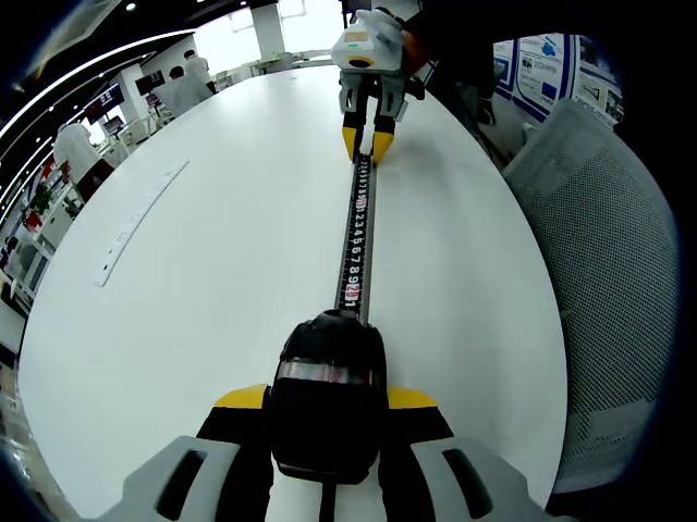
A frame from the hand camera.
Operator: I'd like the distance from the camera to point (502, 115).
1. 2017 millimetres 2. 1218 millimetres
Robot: 2
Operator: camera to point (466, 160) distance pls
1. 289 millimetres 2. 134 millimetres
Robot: 1
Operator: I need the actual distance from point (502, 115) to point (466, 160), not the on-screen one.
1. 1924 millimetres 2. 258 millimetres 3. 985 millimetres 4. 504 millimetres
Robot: 1
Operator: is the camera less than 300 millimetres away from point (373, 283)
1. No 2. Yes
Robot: 2
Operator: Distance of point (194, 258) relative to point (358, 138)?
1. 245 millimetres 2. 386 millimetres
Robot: 1
